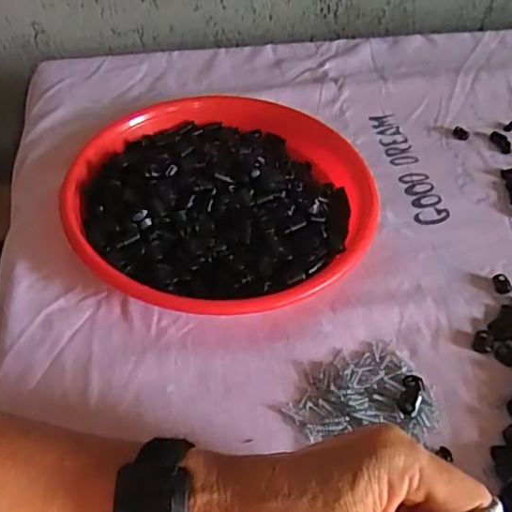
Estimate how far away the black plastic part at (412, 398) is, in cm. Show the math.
Edges: (415, 374), (405, 416)
Real span: about 2.8 cm
Apparent span = sqrt((415 - 405)^2 + (416 - 374)^2) = 43 px
Focal length: about 550 px
Depth = focal length * real span / apparent span = 550 * 2.8 / 43 = 35.8 cm
